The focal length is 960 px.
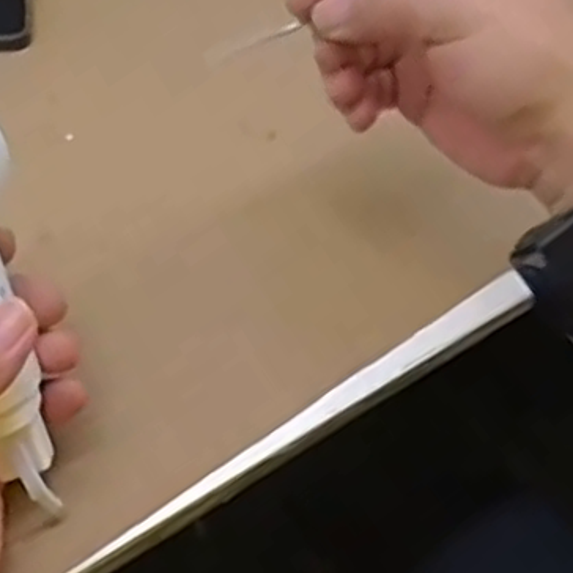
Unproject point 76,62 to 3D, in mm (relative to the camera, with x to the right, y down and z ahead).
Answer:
(-114, -121, 507)

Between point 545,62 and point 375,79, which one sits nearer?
point 545,62

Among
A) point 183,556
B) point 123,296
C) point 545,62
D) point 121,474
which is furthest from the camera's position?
point 183,556

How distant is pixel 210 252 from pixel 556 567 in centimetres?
31.5

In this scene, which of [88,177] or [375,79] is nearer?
[375,79]

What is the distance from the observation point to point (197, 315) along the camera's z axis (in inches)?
17.30

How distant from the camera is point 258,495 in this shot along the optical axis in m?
0.917

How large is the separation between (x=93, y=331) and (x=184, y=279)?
0.049 m

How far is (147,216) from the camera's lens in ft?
1.507

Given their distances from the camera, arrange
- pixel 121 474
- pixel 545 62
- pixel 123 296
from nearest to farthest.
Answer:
pixel 545 62 → pixel 121 474 → pixel 123 296

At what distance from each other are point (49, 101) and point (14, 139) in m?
0.030

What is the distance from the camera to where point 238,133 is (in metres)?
0.495

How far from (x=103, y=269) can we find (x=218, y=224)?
0.194ft

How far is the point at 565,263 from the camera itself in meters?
0.346

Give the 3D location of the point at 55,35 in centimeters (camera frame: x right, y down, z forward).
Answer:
(-12.7, -13.9, 51.5)

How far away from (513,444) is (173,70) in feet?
1.864

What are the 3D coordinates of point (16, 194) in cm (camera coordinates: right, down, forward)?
(-13.2, -4.5, 45.8)

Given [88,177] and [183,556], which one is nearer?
[88,177]

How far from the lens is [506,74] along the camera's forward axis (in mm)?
355

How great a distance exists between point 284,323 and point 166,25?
199mm

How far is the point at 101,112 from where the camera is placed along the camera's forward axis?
0.491 meters

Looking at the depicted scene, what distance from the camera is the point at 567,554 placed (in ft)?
2.031

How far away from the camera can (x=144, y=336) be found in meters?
0.433
